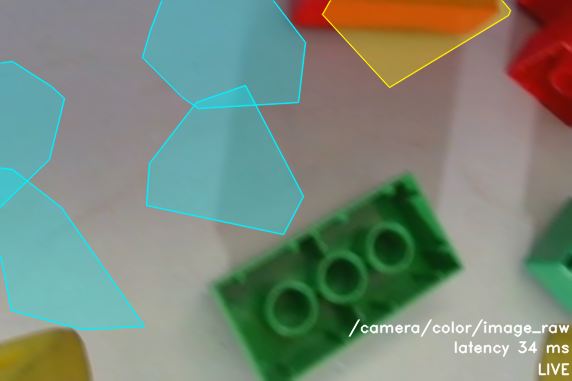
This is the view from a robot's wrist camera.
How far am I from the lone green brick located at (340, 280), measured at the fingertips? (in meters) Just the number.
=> 0.068
